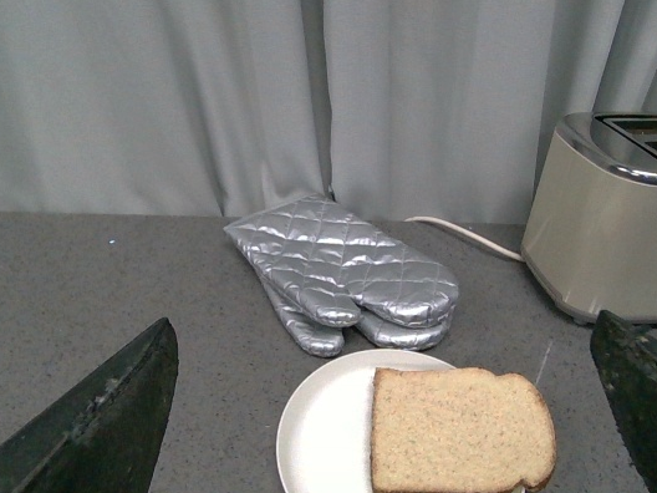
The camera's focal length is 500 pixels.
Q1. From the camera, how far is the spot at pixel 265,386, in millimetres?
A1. 448 mm

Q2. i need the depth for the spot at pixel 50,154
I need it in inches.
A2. 25.1 in

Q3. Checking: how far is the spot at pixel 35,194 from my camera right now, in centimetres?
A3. 67.2 cm

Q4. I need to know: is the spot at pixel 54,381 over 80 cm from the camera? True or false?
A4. false

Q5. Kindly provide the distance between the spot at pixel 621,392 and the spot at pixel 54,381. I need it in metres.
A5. 0.472 m

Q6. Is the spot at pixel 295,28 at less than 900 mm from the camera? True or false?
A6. true

